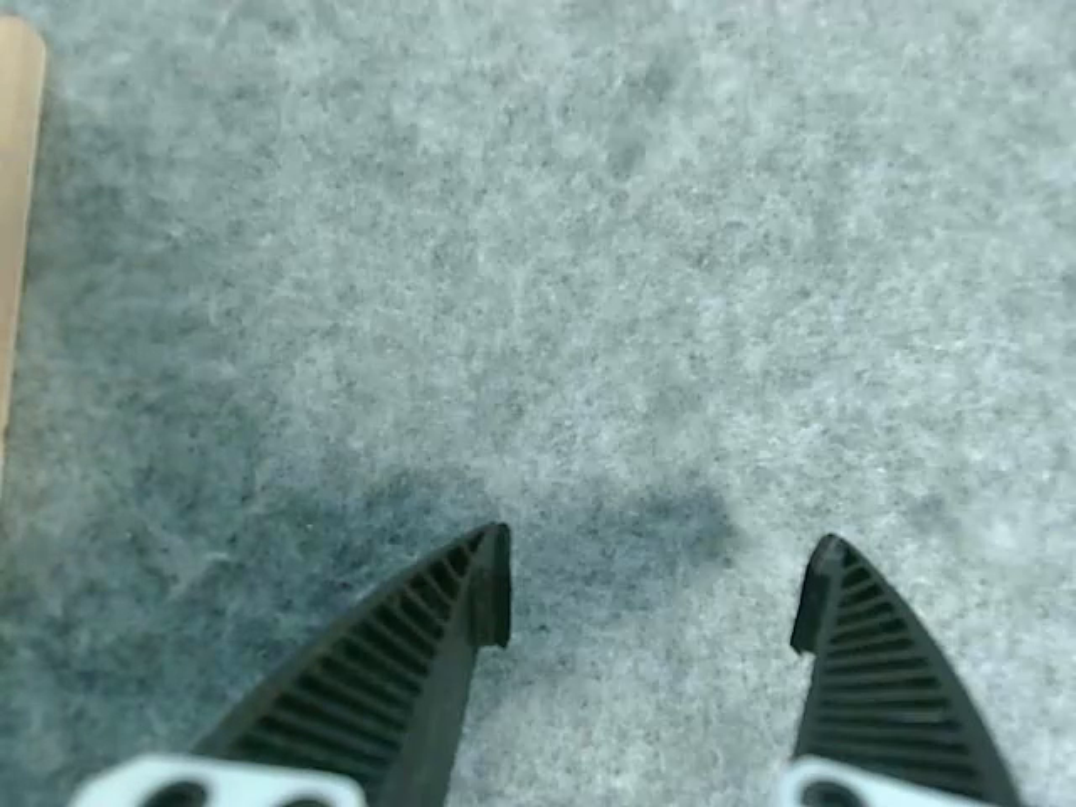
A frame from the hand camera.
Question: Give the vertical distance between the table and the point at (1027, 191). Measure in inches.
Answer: Approximately 0.0 inches.

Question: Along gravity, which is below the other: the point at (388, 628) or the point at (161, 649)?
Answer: The point at (161, 649).

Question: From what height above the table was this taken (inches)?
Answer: Approximately 5.7 inches.

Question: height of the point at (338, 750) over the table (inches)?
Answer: Approximately 2.2 inches.

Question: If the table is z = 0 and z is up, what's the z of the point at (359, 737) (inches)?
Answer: Approximately 2.1 inches.

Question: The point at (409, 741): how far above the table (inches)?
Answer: Approximately 2.1 inches.

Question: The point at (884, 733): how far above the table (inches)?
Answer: Approximately 2.2 inches.

